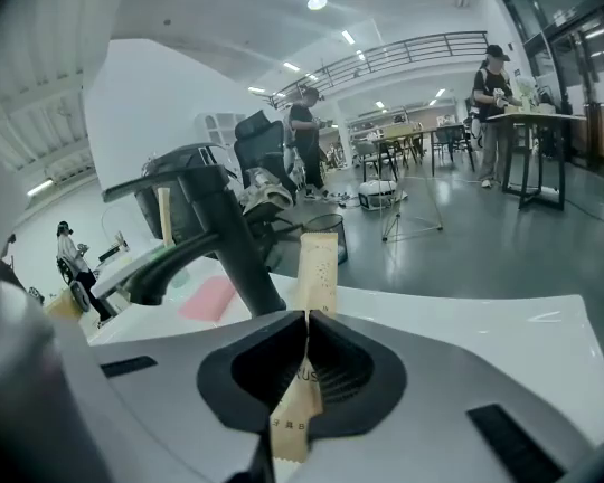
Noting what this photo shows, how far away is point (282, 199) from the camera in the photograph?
1072 mm

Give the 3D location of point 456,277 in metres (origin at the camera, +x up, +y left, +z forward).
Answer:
(-0.191, -0.745, 0.633)

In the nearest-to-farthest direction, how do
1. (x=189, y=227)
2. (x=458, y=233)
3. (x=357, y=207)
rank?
(x=458, y=233) → (x=189, y=227) → (x=357, y=207)

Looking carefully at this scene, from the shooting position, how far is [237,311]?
0.237 meters

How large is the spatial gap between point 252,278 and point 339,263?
93.2 cm

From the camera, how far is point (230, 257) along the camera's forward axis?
6.42 inches

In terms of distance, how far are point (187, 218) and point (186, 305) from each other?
1168 mm

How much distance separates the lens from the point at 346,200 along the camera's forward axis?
217.1 centimetres

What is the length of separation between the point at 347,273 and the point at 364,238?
389mm

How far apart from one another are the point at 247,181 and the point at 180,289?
4.151 ft

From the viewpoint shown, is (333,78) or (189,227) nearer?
(189,227)

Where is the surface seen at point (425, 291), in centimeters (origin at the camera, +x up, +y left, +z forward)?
(-24.2, -57.2, 66.7)

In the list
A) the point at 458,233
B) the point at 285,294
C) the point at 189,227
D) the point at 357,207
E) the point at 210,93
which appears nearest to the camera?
the point at 285,294

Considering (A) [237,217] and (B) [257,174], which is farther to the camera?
(B) [257,174]

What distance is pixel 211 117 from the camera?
2.258 metres

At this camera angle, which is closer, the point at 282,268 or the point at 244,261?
the point at 244,261

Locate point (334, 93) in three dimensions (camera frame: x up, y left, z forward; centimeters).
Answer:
(488.6, -104.6, 434.5)

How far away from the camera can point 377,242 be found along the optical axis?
3.739 feet

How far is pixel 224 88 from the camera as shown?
257.8 centimetres

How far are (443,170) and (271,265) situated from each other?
3066mm

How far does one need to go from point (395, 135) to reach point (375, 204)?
883mm

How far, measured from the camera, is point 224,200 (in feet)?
0.479

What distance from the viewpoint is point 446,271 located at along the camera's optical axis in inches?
27.31
